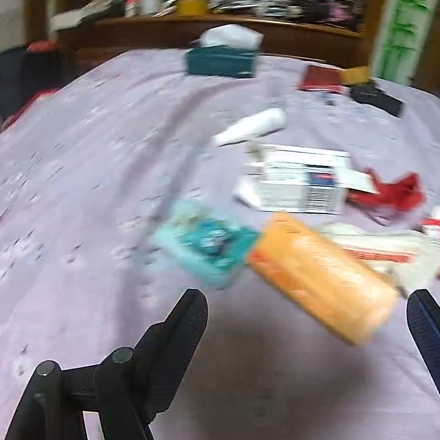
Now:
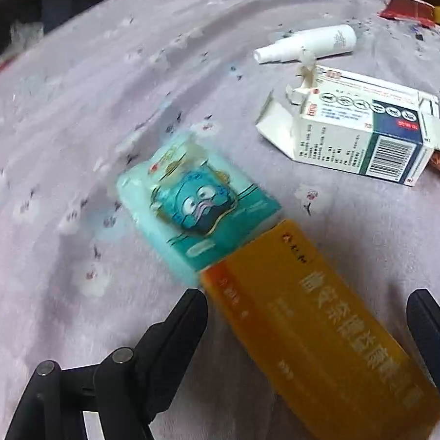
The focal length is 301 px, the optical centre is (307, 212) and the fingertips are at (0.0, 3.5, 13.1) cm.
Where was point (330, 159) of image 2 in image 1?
[283, 206]
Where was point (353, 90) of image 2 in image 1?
[289, 158]
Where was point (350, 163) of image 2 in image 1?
[296, 206]
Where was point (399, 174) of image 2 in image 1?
[327, 208]
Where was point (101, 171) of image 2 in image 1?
[137, 229]
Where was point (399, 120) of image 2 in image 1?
[322, 174]
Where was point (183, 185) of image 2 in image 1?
[201, 231]
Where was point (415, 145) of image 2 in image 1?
[334, 188]
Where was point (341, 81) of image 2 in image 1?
[278, 153]
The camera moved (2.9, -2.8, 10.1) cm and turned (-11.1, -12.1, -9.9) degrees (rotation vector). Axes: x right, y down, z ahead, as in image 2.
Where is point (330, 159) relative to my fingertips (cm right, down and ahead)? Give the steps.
In image 1: (283, 206)
Lens distortion: too large to triangulate
Depth ≈ 17.4 cm
Right of the camera = (x − centre x) × depth ÷ focal length = (330 − 307) × 17.4 ÷ 301 = 1.3 cm
Down from the camera = (y − centre y) × depth ÷ focal length = (159 − 212) × 17.4 ÷ 301 = -3.1 cm
Offset = (right, down, depth) − fingertips = (1.3, -3.1, 17.4) − (0.0, 3.5, 13.1) = (1.3, -6.6, 4.3) cm
Between the fingers? no
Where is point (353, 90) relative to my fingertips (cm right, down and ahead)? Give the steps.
In image 1: (289, 158)
Lens distortion: too large to triangulate
Depth ≈ 21.3 cm
Right of the camera ≈ 3.5 cm
Down from the camera ≈ -9.3 cm
Offset = (right, down, depth) − fingertips = (3.5, -9.3, 21.3) − (0.0, 3.5, 13.1) = (3.5, -12.8, 8.2) cm
Between the fingers? no
